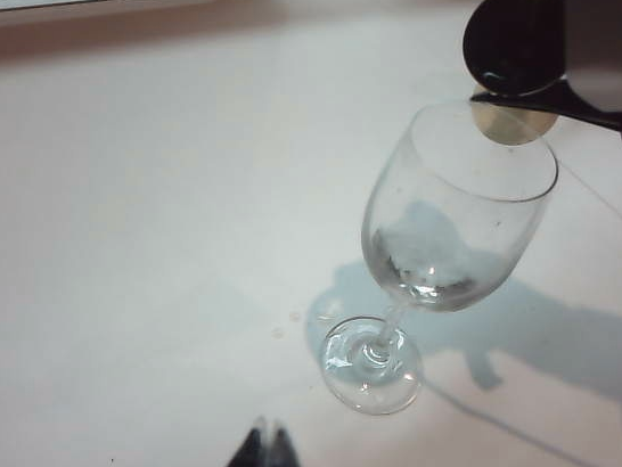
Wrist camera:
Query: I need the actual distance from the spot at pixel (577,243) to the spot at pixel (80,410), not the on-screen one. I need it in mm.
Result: 432 millimetres
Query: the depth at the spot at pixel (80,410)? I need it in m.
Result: 0.318 metres
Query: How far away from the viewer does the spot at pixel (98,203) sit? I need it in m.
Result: 0.426 metres
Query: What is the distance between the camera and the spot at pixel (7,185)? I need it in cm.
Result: 42.5 centimetres
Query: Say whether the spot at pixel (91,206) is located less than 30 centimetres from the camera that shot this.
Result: nope
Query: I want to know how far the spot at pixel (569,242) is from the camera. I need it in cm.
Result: 47.8 centimetres
